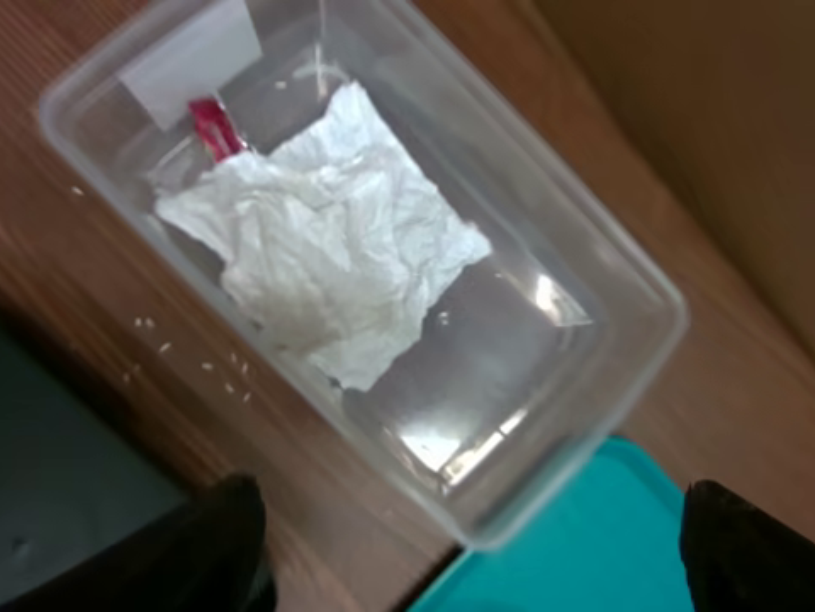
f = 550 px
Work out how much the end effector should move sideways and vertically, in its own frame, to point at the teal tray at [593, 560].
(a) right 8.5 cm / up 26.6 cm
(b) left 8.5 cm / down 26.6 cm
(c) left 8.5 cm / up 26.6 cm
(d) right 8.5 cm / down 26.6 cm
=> (d)
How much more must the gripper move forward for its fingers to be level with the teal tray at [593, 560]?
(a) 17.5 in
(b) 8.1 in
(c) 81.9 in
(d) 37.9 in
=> (b)
